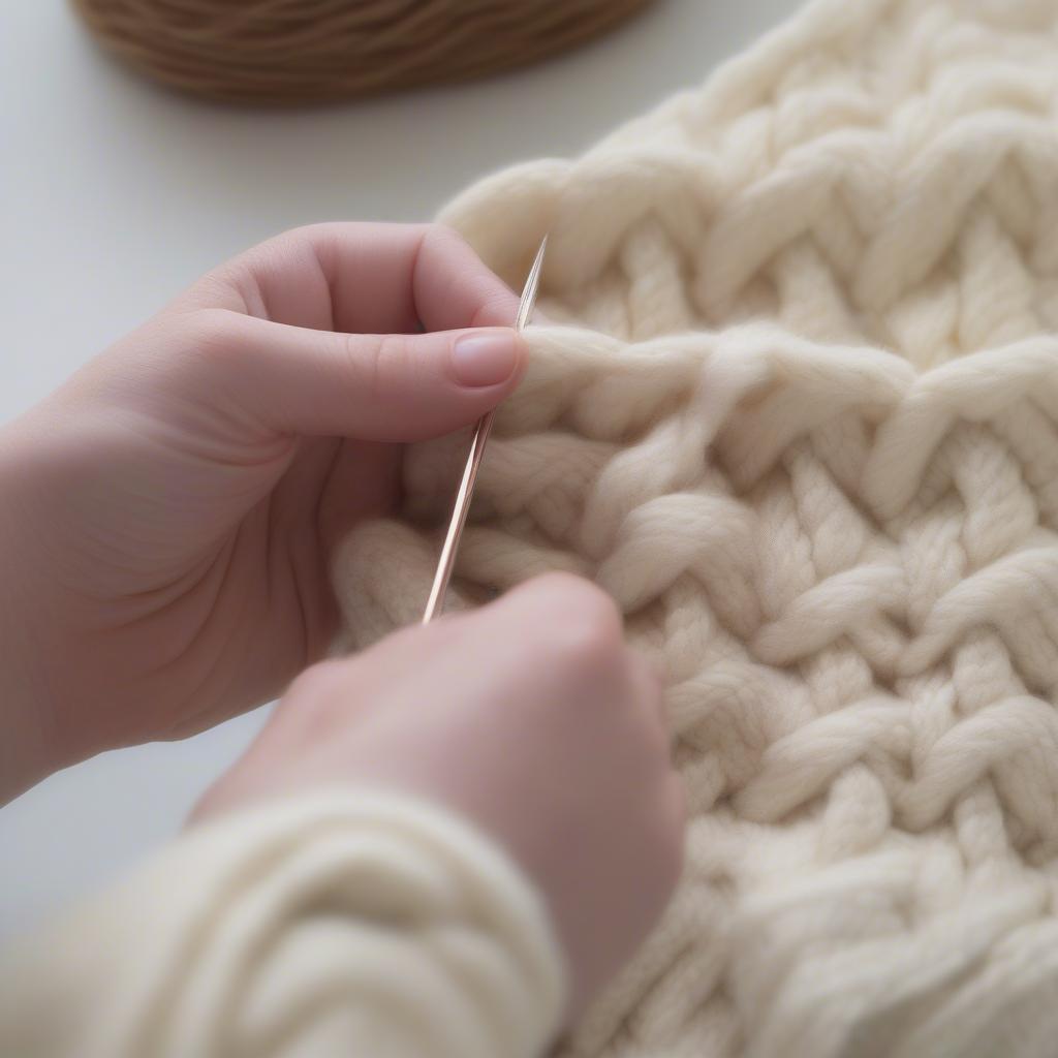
Q: depth from camera for the metal knitting needle near <476, 460>
A: 13.9 in
